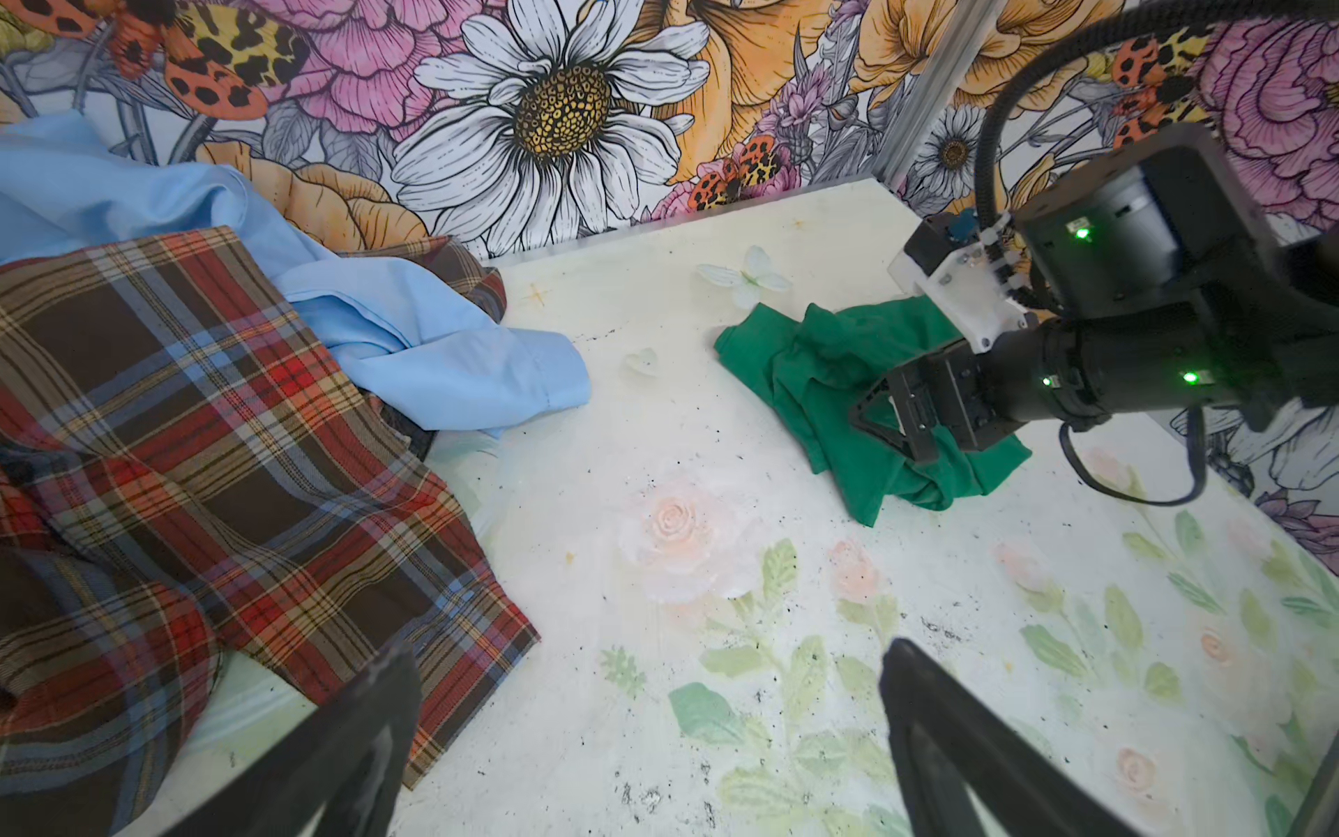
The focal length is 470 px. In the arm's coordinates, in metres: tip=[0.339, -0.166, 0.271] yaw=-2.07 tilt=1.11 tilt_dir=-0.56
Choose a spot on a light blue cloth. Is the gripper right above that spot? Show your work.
Light blue cloth: pixel (462, 373)
Spot straight below the gripper: (599, 750)
Gap right in the picture ≈ -0.118 m
Gap up in the picture ≈ 0.212 m
Picture right, in the arm's axes = (cos(yaw), sin(yaw)) = (cos(-2.07), sin(-2.07)) = (-0.479, -0.878)
Picture up, in the arm's axes = (-sin(yaw), cos(yaw)) = (0.878, -0.479)
Move = gap right * picture right + gap up * picture up = -0.118 * (-0.479, -0.878) + 0.212 * (0.878, -0.479) = (0.243, 0.002) m
Target = tip + move = (0.339, -0.166) + (0.243, 0.002) = (0.582, -0.164) m
Distance to move = sqrt(0.243^2 + 0.002^2) = 0.243 m
Lined up (within 0.02 m)? 0.243 >= 0.02, so no
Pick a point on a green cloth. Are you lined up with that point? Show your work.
Green cloth: pixel (811, 364)
Spot straight below the gripper: (599, 750)
Gap right in the picture ≈ 0.190 m
Gap up in the picture ≈ 0.295 m
Picture right, in the arm's axes = (cos(yaw), sin(yaw)) = (cos(-2.07), sin(-2.07)) = (-0.479, -0.878)
Picture up, in the arm's axes = (-sin(yaw), cos(yaw)) = (0.878, -0.479)
Move = gap right * picture right + gap up * picture up = 0.190 * (-0.479, -0.878) + 0.295 * (0.878, -0.479) = (0.168, -0.308) m
Target = tip + move = (0.339, -0.166) + (0.168, -0.308) = (0.507, -0.474) m
Distance to move = sqrt(0.168^2 + (-0.308)^2) = 0.351 m
Lined up (within 0.02 m)? 0.351 >= 0.02, so no
